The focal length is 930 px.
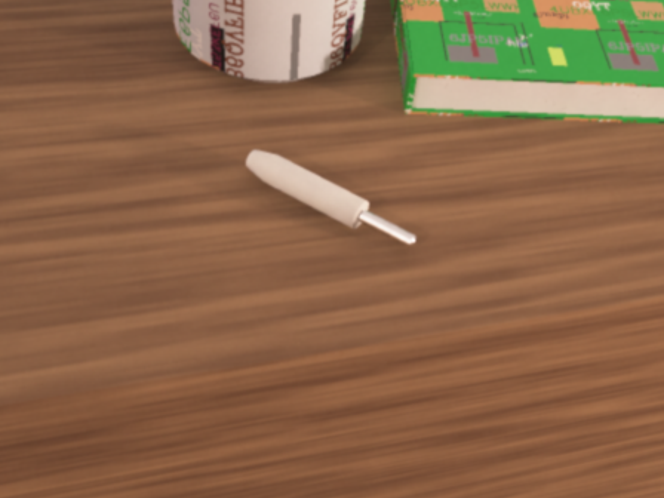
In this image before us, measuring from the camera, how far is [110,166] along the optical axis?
27.8 cm

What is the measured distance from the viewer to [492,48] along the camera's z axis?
0.992 feet

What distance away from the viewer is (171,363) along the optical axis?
0.23 m

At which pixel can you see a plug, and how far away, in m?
[322,194], 0.266 m

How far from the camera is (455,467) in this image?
0.31m

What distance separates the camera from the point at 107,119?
29.1cm

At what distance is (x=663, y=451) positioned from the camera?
1.142 feet
